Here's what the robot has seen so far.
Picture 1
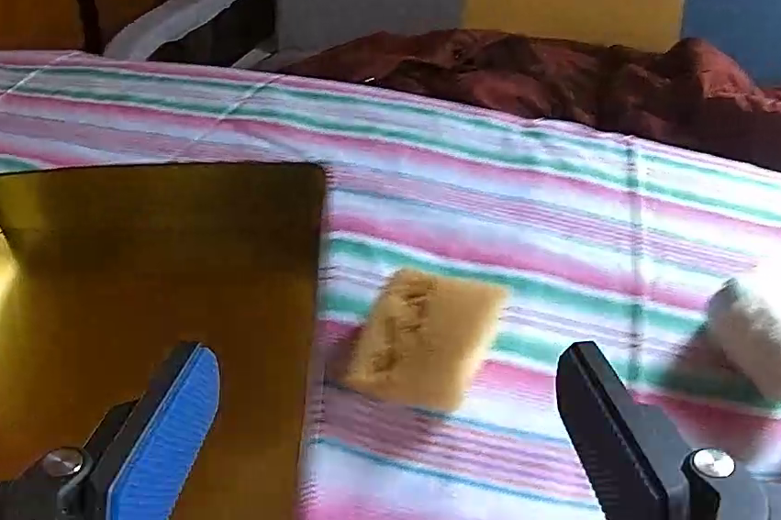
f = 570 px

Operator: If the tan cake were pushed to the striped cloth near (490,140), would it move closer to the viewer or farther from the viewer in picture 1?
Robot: farther
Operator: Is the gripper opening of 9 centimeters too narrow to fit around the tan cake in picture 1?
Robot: No
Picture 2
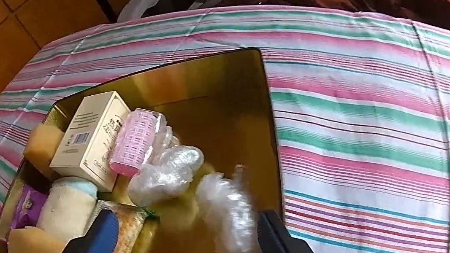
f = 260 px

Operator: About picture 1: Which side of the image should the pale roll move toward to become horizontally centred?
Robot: left
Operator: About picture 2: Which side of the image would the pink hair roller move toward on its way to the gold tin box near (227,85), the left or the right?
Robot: right
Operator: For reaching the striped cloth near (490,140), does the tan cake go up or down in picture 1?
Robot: up
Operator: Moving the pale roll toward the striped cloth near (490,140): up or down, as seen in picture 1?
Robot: up
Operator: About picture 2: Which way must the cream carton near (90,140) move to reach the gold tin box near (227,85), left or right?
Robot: right
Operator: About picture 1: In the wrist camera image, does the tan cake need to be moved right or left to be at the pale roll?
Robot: right
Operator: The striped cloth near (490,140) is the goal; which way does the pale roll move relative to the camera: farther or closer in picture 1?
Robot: farther
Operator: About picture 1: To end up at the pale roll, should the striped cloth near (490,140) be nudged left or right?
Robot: right
